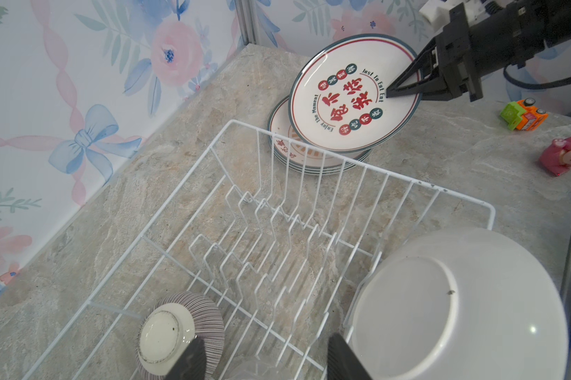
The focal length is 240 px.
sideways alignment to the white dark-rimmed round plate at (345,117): 0.147 m to the right.
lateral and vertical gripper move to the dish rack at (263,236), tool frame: 0.007 m to the right / 0.114 m down.
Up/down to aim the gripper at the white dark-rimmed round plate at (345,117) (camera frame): Up.
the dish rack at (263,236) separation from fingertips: 0.290 m.
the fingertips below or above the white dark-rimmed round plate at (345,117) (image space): Below.
